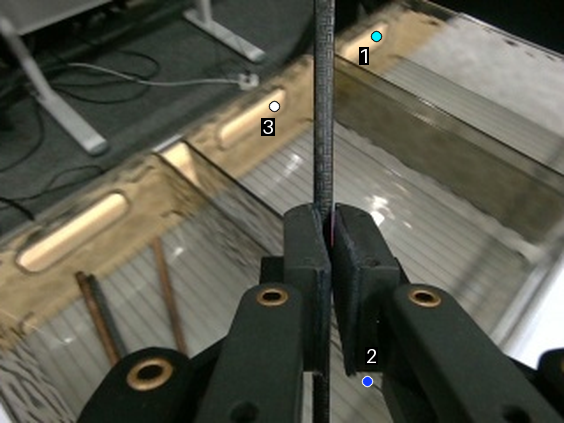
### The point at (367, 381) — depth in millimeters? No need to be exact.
approx. 260 mm

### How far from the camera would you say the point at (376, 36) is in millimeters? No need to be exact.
approx. 430 mm

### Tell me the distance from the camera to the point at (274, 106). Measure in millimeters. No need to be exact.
approx. 366 mm

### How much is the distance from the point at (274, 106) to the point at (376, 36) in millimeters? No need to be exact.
approx. 165 mm

